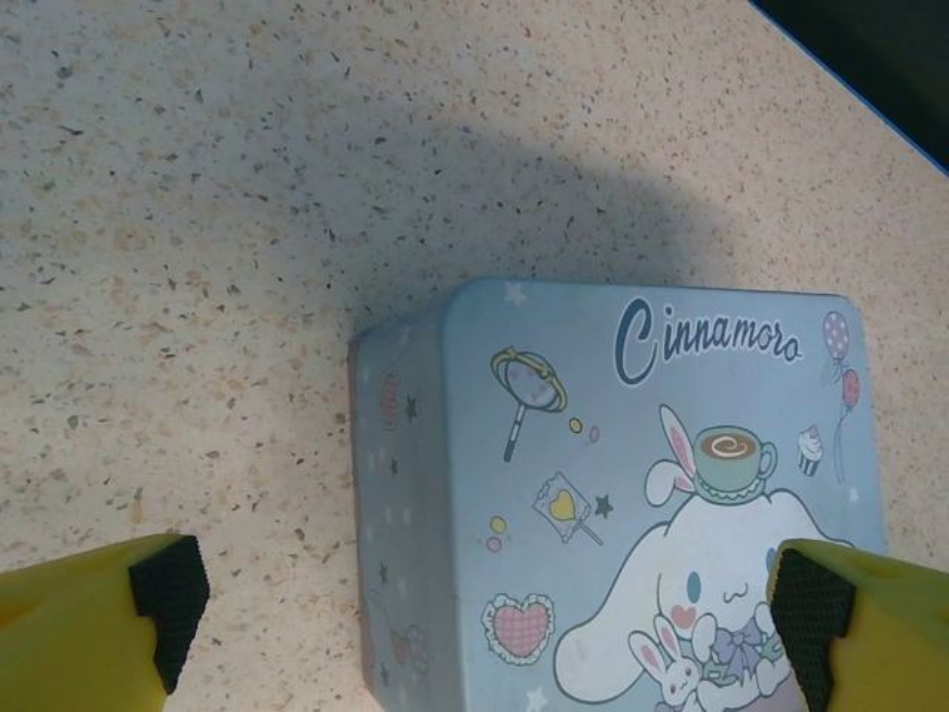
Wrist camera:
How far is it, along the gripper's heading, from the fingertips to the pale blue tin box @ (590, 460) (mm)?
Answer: 49 mm
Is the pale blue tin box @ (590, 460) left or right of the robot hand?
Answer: Right
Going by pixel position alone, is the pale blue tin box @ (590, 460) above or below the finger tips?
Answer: Above
